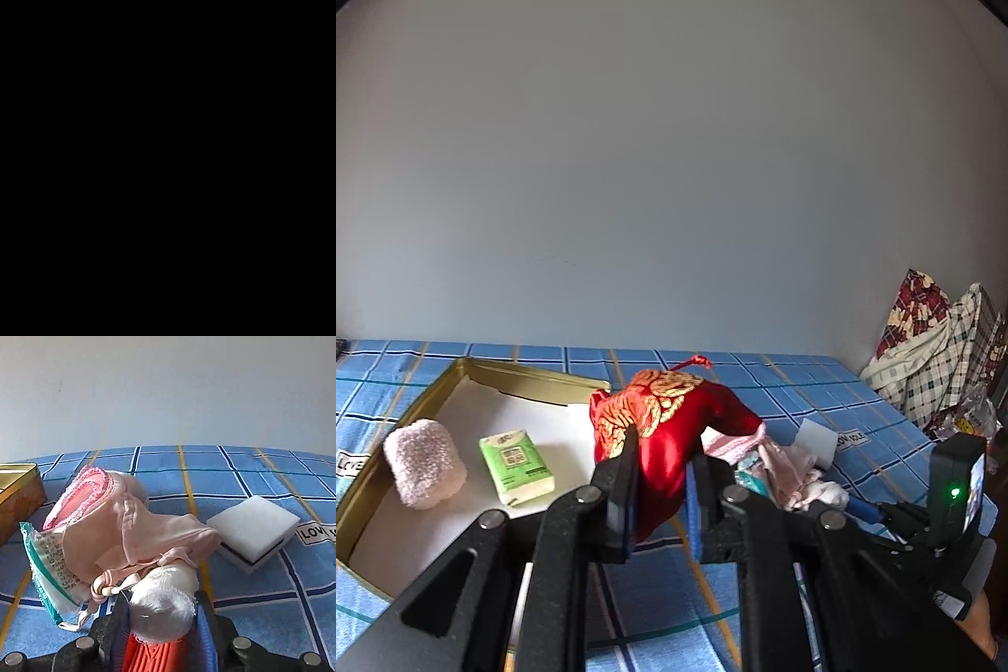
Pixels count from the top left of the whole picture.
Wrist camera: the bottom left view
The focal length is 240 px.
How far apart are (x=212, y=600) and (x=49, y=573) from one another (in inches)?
4.48

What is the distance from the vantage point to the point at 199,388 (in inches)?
15.99

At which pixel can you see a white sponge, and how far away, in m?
(253, 525), 0.201 m

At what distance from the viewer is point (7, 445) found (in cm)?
43.7

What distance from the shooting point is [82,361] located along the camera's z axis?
0.368m

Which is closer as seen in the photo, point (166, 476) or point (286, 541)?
point (286, 541)

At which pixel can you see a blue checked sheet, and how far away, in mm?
(333, 601), 151 mm

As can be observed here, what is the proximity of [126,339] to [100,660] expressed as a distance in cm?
45.5

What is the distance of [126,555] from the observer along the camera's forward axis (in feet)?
0.428

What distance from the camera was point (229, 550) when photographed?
194 mm

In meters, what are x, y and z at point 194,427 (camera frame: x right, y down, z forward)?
(0.052, -0.149, 0.447)

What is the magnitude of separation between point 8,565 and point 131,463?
0.252 meters

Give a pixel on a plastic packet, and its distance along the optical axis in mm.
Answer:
(49, 566), 120 mm

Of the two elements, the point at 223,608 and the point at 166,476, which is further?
the point at 166,476

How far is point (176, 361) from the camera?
379 mm

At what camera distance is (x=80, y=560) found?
0.127 metres

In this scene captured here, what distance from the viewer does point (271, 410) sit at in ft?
1.394

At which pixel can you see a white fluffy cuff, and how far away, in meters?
(164, 610), 0.098 meters

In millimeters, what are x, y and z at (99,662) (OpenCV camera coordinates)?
(-23, 51, 64)

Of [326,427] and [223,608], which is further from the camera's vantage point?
[326,427]

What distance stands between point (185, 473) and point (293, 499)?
0.157 meters
